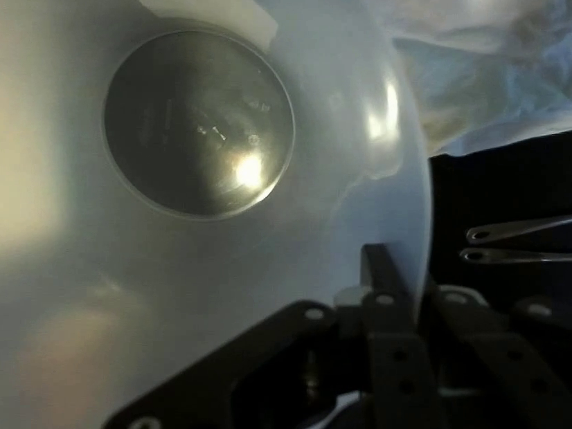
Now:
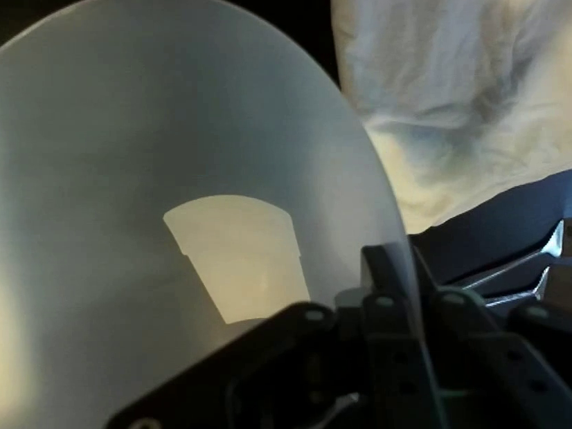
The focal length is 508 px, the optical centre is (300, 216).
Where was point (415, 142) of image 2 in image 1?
[431, 61]
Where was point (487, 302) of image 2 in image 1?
[529, 255]
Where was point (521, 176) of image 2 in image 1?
[571, 116]
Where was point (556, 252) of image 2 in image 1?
out of view
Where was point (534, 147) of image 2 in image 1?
out of view
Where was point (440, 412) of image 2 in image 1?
on the gripper
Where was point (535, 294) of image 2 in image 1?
out of view
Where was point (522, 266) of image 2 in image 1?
out of view
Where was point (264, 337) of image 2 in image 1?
on the gripper
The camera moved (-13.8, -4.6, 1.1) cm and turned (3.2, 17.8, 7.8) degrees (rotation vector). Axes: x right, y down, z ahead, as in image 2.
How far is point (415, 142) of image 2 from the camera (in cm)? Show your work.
Match in image 1: (431, 61)
Lens distortion: small
With the camera's turn undone = (431, 61) rotated by (-3.2, -17.8, -7.8) degrees = (251, 90)
Parallax in x = 251 - 415 = -164 px
Pixels from centre = 251 - 300 = -49 px
Depth = (focal length * move right - pixels from centre * move ahead) / parallax = (508 * (-13.8) - (-49) * 1.1) / (-164) = (-7010.4 - (-53.9)) / (-164) = -6956.5 / (-164) = 42.4 cm
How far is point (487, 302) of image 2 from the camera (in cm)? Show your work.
Match in image 1: (529, 255)
Lens distortion: small
With the camera's turn undone = (529, 255) rotated by (-3.2, -17.8, -7.8) degrees = (363, 261)
Parallax in x = 363 - 487 = -124 px
Pixels from centre = 363 - 300 = 63 px
Depth = (focal length * move right - pixels from centre * move ahead) / parallax = (508 * (-13.8) - 63 * 1.1) / (-124) = (-7010.4 - 69.3) / (-124) = -7079.7 / (-124) = 57.1 cm
